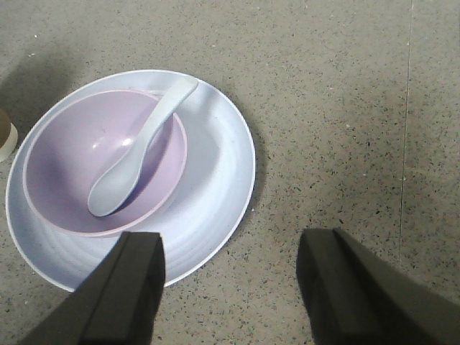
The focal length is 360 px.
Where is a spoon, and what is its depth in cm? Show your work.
Position in the image: (112, 188)
Edge pixels: (92, 213), (197, 80)
Apparent size = sqrt((197 - 92)**2 + (213 - 80)**2) = 169 px
Actual size ~ 15.1 cm
Distance from the camera = focal length * actual size / apparent size = 360 * 15.1 / 169 = 32.2 cm
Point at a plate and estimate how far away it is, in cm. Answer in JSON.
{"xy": [206, 210], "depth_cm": 32.3}
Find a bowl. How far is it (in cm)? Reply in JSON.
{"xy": [87, 136], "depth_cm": 34.2}
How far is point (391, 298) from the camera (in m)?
0.08
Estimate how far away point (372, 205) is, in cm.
32.2
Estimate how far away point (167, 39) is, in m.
0.44
